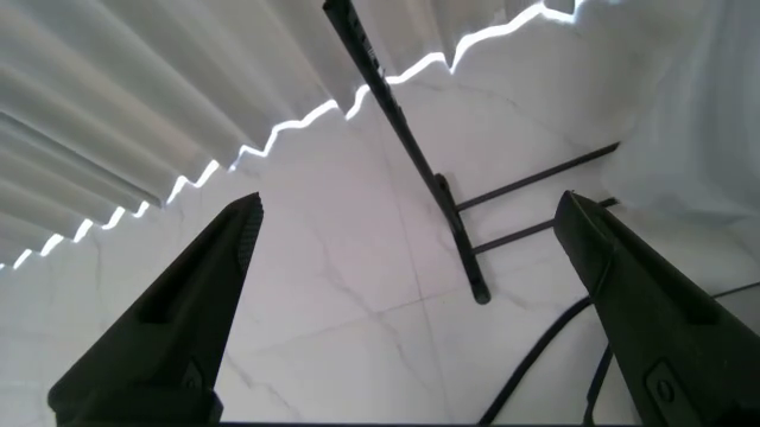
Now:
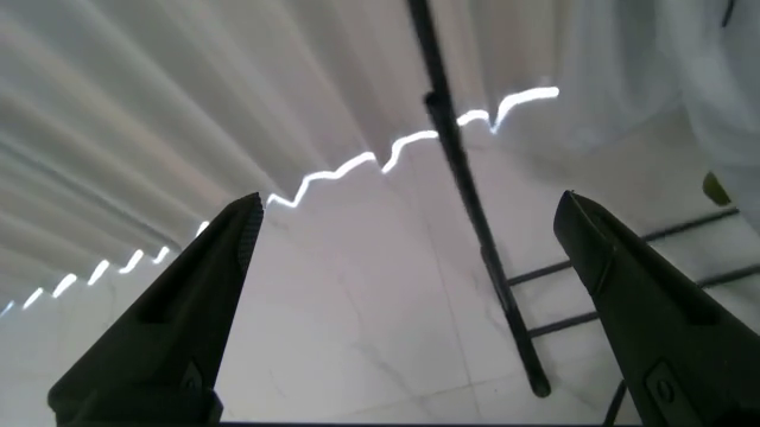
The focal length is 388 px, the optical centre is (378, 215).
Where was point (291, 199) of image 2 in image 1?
[261, 149]
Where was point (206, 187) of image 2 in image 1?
[181, 143]
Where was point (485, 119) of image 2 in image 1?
[442, 61]
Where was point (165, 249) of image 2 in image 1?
[145, 204]
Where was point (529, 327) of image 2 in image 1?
[473, 246]
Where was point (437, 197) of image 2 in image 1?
[396, 137]
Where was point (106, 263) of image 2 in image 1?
[89, 222]
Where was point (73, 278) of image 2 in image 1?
[58, 237]
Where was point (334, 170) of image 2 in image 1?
[300, 119]
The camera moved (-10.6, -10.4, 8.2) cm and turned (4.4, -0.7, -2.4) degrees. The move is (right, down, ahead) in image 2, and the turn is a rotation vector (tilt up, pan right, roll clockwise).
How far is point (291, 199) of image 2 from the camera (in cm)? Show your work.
Same point in image 1: (261, 149)
Lens distortion: small
Corrected for the turn = (261, 149) rotated by (-4.4, 0.7, 2.4) degrees = (270, 175)
Disparity in y = 175 - 199 = -24 px
Pixels from centre = 175 - 215 = -40 px
Depth = (focal length * move down - pixels from centre * move ahead) / disparity = (388 * (-10.4) - (-40) * 8.2) / (-24) = (-4035.2 - (-328)) / (-24) = -3707.2 / (-24) = 154.5 cm
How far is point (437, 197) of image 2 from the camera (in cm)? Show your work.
Same point in image 1: (396, 137)
Lens distortion: small
Corrected for the turn = (396, 137) rotated by (-4.4, 0.7, 2.4) degrees = (403, 168)
Disparity in x = 403 - 437 = -34 px
Pixels from centre = 403 - 378 = 25 px
Depth = (focal length * move right - pixels from centre * move ahead) / disparity = (388 * (-10.6) - 25 * 8.2) / (-34) = (-4112.8 - 205) / (-34) = -4317.8 / (-34) = 127.0 cm
